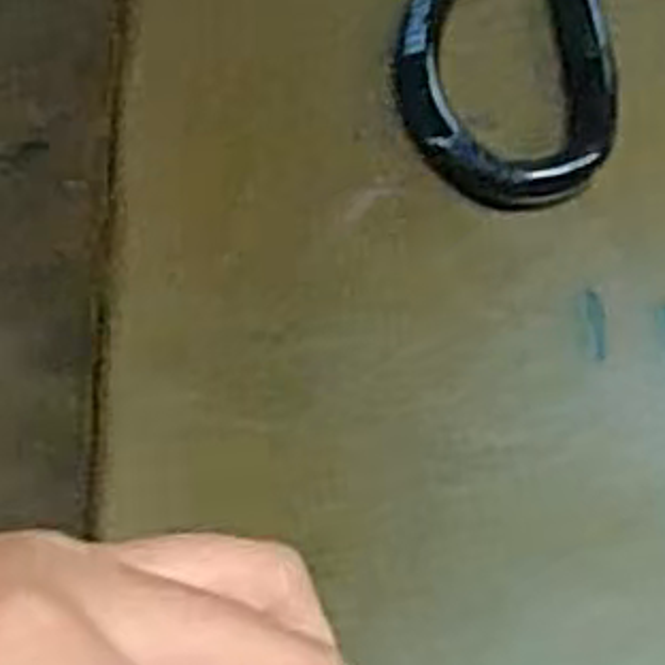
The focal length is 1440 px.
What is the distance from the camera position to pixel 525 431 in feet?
0.993

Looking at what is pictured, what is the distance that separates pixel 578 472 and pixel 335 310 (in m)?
0.065

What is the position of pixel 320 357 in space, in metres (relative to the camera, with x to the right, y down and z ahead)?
(-0.002, 0.005, 0.317)

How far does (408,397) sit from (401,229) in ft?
0.137

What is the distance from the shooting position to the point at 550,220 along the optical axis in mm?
323

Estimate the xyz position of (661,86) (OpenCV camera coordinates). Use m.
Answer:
(0.079, -0.059, 0.338)

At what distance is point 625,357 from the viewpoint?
1.010 feet

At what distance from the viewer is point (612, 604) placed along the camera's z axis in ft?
0.953

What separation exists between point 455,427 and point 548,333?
29 millimetres

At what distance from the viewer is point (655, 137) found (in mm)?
332

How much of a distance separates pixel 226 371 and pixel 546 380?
69mm

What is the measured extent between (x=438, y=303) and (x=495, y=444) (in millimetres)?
36

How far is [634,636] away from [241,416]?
93mm

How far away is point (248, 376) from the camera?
31.6 centimetres

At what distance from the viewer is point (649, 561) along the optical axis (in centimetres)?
29.2

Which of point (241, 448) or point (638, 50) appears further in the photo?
point (638, 50)

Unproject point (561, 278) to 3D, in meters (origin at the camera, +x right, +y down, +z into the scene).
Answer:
(0.051, -0.012, 0.317)

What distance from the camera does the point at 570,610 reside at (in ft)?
0.955

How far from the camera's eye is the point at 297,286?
0.325m
